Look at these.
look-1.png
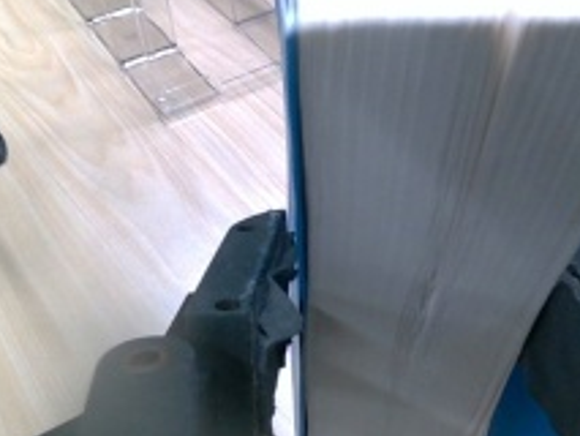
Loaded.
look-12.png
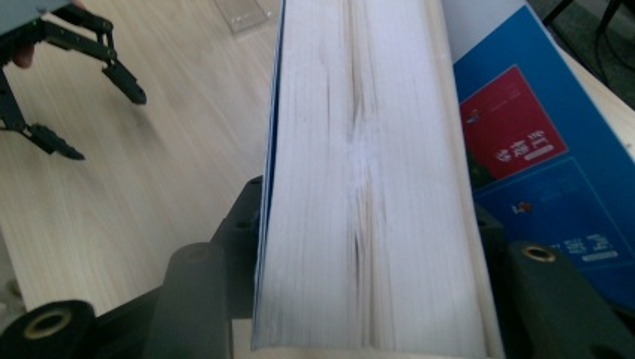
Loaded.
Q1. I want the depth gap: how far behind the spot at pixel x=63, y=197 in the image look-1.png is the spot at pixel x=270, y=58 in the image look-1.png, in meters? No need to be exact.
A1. 0.09

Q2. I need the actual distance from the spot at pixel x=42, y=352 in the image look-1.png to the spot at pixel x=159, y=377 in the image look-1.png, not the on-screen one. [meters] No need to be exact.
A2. 0.27

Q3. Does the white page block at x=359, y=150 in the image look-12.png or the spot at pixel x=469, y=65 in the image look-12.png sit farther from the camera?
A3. spot at pixel x=469, y=65 in the image look-12.png

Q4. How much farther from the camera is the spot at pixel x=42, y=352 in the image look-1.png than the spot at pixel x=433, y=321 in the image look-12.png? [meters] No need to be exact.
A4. 0.25

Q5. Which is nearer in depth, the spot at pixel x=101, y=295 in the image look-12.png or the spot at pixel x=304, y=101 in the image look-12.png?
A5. spot at pixel x=304, y=101 in the image look-12.png

